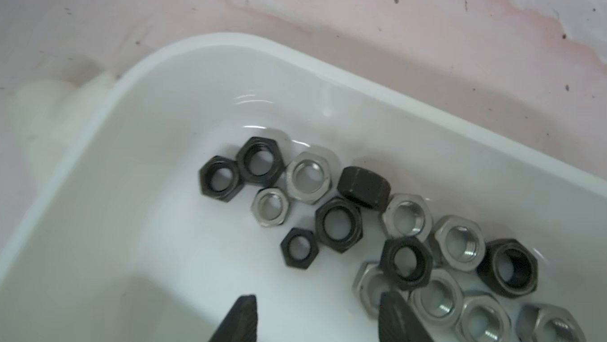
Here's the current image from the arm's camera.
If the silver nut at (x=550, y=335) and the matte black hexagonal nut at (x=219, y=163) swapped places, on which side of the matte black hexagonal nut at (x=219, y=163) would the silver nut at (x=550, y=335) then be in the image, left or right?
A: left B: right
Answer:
A: left
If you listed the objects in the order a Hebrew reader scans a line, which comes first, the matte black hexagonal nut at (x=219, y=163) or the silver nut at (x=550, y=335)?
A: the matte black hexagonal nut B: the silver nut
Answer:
B: the silver nut
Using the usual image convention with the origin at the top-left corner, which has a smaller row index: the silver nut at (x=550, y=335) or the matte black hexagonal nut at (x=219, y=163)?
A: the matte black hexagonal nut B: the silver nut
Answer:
A: the matte black hexagonal nut
